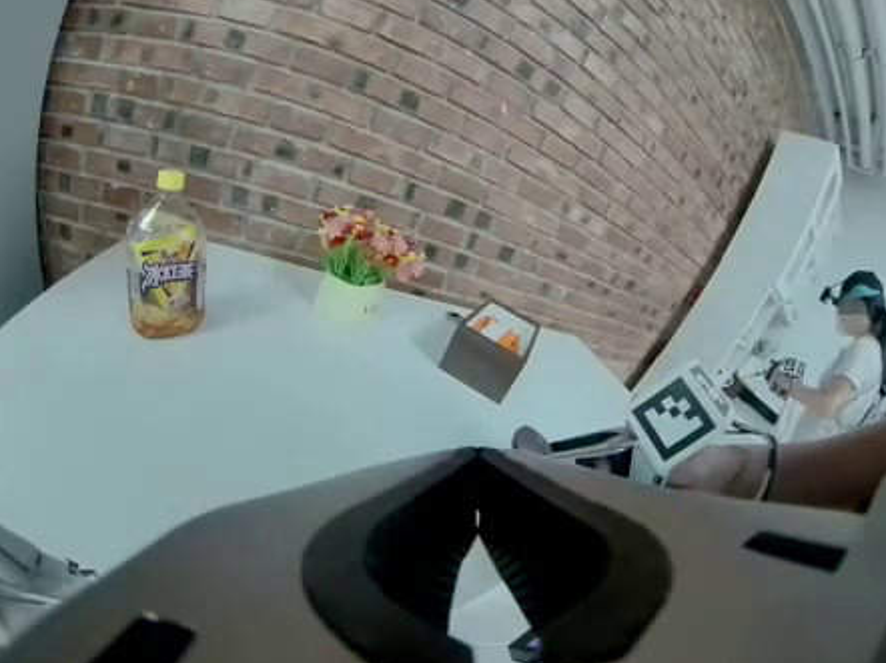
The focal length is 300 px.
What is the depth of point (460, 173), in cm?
66.1
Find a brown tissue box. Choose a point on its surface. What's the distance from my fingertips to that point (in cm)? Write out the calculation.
Where the fingertips would meet: at (500, 442), depth ≈ 11.0 cm
Brown tissue box: at (476, 359), depth ≈ 49.6 cm
Forward = object depth - fingertip depth = 49.6 - 11.0 = 38.6 cm
Right of the fingertips ≈ -1.4 cm
Down from the fingertips ≈ 4.0 cm
Straight-line distance = √(forward² + right² + down²) = √(38.6² + (-1.4)² + 4.0²) = 38.8 cm
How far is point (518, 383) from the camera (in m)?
0.59
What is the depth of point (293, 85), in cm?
45.4
